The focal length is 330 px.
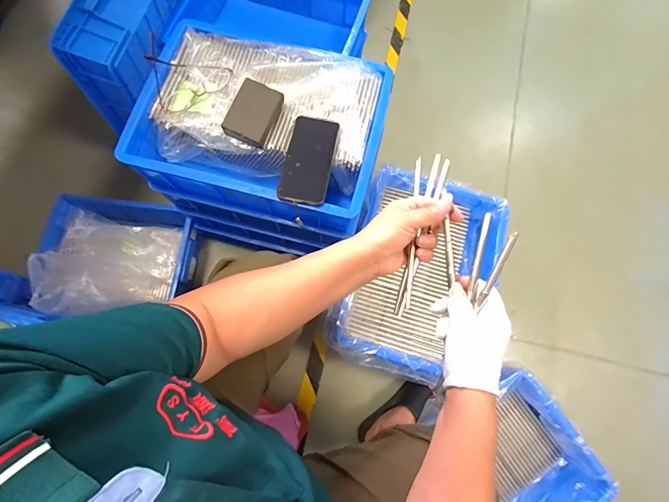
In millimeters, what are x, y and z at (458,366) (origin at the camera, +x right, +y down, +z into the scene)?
(132, 123, 351)

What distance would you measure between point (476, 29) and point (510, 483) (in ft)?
4.494

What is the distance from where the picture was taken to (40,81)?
3.568ft

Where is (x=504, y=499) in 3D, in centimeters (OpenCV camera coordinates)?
(40.1, 58.5, 78.1)

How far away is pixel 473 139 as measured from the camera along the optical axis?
1074 mm

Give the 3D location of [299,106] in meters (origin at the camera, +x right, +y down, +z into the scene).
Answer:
(-0.062, -0.257, 0.589)

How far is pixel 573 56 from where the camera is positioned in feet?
3.689

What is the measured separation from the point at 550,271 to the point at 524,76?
2.161 feet

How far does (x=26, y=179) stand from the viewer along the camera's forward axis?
1.028 m

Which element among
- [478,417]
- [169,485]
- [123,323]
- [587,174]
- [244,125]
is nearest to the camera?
[169,485]

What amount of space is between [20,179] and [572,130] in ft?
5.569

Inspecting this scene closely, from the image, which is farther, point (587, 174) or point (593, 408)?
point (587, 174)

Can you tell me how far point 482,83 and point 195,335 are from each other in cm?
120.4

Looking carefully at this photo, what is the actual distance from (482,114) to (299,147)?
0.835m

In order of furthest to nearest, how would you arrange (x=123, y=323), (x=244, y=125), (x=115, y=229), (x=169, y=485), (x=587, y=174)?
(x=587, y=174) > (x=115, y=229) > (x=244, y=125) > (x=123, y=323) > (x=169, y=485)

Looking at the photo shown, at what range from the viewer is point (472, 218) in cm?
80.5

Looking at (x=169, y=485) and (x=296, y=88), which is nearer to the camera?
(x=169, y=485)

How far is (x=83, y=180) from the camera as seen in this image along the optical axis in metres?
1.083

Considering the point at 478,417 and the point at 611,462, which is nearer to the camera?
the point at 478,417

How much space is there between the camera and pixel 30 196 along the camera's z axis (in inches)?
41.84

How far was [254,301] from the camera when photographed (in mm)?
362

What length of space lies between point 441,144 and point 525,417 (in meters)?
0.799

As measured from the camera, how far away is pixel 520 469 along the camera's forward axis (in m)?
0.769
